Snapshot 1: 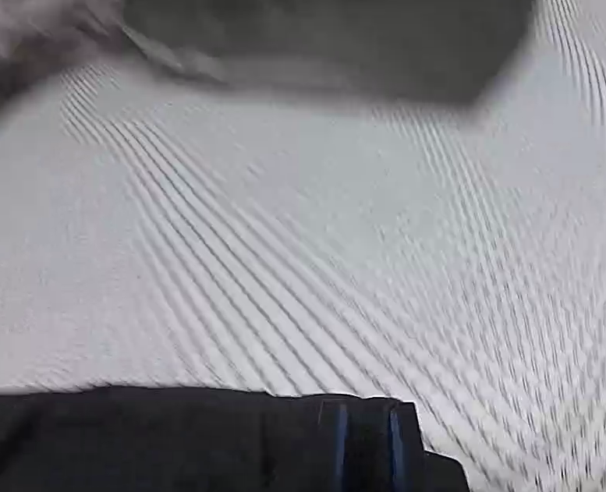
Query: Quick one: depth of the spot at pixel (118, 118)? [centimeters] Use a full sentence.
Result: The estimated depth of the spot at pixel (118, 118) from the camera is 47.9cm.
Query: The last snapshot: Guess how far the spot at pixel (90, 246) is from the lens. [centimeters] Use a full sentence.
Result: The distance between the lens and the spot at pixel (90, 246) is 31.3cm.
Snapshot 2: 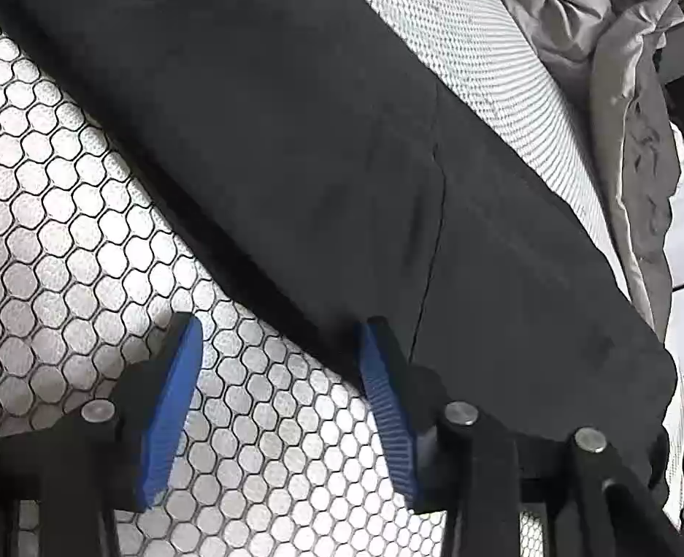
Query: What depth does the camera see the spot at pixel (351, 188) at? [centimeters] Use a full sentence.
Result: Judging by eye, the spot at pixel (351, 188) is 16.5cm from the camera.
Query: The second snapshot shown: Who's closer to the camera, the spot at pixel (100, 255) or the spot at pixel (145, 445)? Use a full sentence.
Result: Of the spot at pixel (145, 445) and the spot at pixel (100, 255), the one nearer the lens is the spot at pixel (145, 445).
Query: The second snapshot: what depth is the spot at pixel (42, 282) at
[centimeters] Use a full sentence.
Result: The picture puts the spot at pixel (42, 282) at a depth of 8.3cm.
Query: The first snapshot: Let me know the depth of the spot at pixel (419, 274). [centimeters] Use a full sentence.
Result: The scene depth at the spot at pixel (419, 274) is 22.7cm.
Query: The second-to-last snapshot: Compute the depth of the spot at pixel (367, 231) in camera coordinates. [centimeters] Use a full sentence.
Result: The spot at pixel (367, 231) is at a depth of 25.7cm.
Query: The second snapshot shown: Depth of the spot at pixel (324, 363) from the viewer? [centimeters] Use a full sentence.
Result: From where the picture was taken, the spot at pixel (324, 363) is about 13.9cm away.
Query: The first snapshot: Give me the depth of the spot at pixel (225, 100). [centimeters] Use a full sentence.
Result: The depth of the spot at pixel (225, 100) is 43.5cm.
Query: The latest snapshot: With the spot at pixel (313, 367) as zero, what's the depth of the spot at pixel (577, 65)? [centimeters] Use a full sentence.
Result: How much farther the spot at pixel (577, 65) is than the spot at pixel (313, 367) from the camera: 47.0cm.
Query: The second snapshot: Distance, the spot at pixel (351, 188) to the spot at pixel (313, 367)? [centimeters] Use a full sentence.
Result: The segment joining the spot at pixel (351, 188) and the spot at pixel (313, 367) has a length of 6.9cm.
